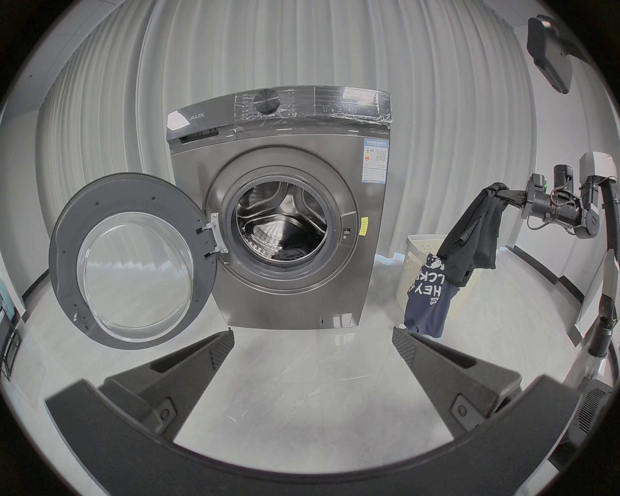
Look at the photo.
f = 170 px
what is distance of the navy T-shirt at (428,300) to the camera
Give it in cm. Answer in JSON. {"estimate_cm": 52.5}
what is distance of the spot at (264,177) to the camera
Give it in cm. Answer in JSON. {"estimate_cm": 39.4}
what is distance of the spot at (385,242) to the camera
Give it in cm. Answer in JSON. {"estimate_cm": 113.7}
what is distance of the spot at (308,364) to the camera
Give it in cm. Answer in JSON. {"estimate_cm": 55.1}
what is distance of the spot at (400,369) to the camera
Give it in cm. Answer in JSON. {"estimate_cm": 49.7}
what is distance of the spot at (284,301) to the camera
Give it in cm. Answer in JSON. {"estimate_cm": 58.8}
